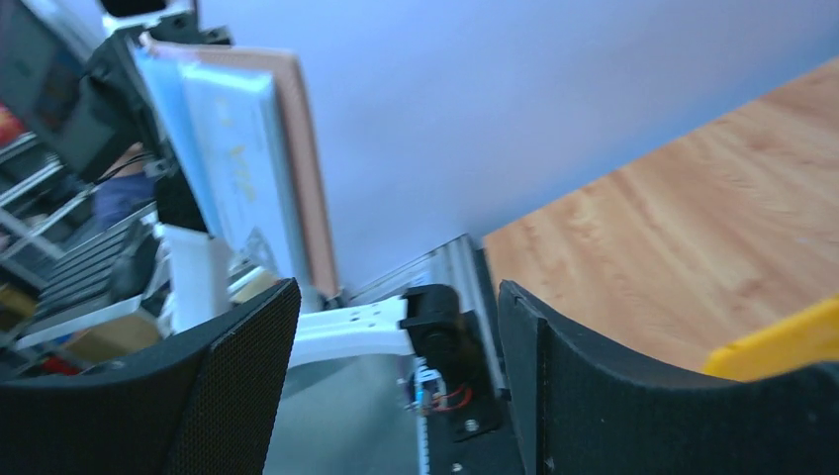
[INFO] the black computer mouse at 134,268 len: 5 in
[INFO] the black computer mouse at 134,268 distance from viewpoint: 22 in
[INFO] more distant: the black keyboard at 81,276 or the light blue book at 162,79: The black keyboard
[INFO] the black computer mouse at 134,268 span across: 2 in
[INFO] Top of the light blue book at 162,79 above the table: 19 in
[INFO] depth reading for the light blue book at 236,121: 6 in
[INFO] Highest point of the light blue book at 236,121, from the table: 19 in
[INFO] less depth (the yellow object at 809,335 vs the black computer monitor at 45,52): The yellow object
